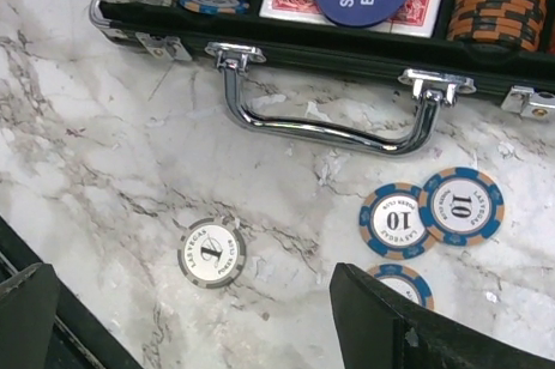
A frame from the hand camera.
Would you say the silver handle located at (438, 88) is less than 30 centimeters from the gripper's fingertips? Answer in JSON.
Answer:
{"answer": true}
